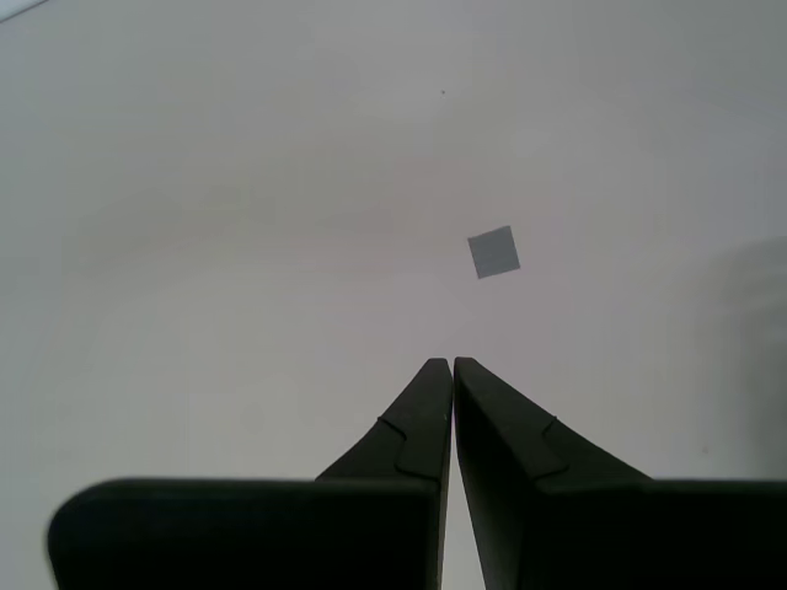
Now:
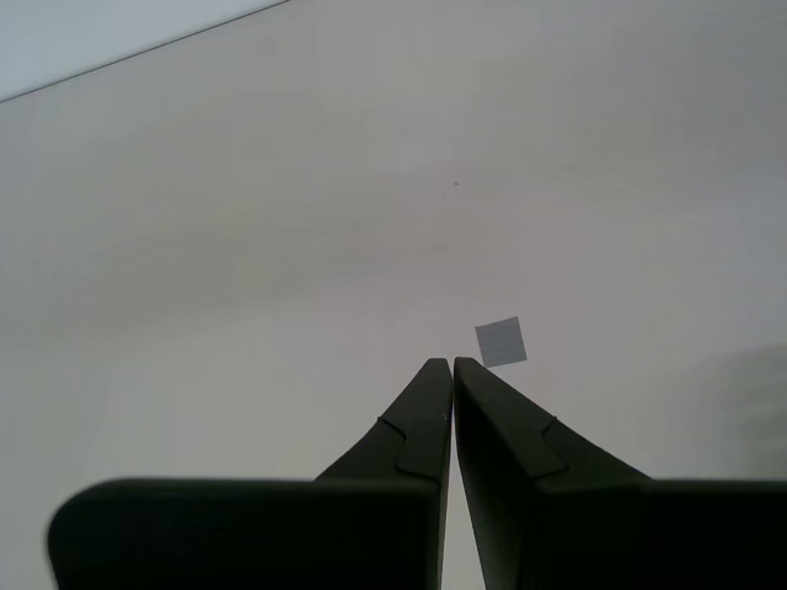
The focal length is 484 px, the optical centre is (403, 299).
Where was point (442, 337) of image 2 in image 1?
[435, 250]
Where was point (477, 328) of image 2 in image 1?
[469, 240]
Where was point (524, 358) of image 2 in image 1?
[517, 266]
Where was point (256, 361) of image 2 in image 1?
[255, 287]
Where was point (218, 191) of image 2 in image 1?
[203, 118]
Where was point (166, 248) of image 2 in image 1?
[158, 181]
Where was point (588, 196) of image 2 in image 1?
[579, 96]
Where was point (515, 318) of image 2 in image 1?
[508, 228]
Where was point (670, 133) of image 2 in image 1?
[667, 21]
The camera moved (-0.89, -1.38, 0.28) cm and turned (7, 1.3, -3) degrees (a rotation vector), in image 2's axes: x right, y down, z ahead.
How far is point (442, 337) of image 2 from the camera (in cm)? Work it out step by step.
Match in image 1: (435, 250)
Lens distortion: small
With the camera's turn undone = (435, 250) rotated by (-7, -1.3, 3) degrees = (425, 311)
Shift in y = 311 - 337 = -26 px
Pixels from centre = 311 - 299 = 12 px
Depth = (focal length × move down - pixels from centre × move ahead) / shift = (484 × (-1.38) - 12 × 0.28) / (-26) = (-667.92 - 3.36) / (-26) = -671.28 / (-26) = 25.8 cm
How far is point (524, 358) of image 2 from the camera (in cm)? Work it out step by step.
Match in image 1: (517, 266)
Lens distortion: small
With the camera's turn undone = (517, 266) rotated by (-7, -1.3, 3) degrees = (505, 331)
Shift in y = 331 - 358 = -27 px
Pixels from centre = 331 - 299 = 32 px
Depth = (focal length × move down - pixels from centre × move ahead) / shift = (484 × (-1.38) - 32 × 0.28) / (-27) = (-667.92 - 8.96) / (-27) = -676.88 / (-27) = 25.1 cm
